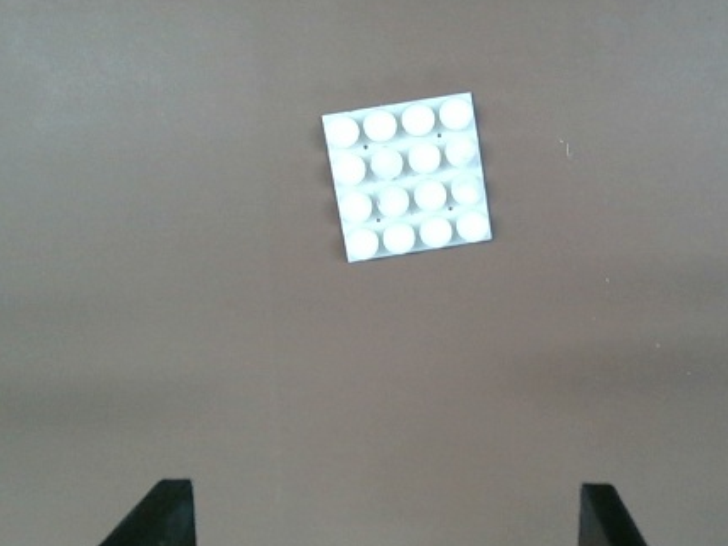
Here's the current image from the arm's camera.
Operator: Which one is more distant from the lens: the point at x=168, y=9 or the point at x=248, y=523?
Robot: the point at x=248, y=523
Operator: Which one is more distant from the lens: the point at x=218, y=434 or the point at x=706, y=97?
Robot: the point at x=218, y=434
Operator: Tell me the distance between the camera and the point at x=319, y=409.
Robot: 61.4 centimeters
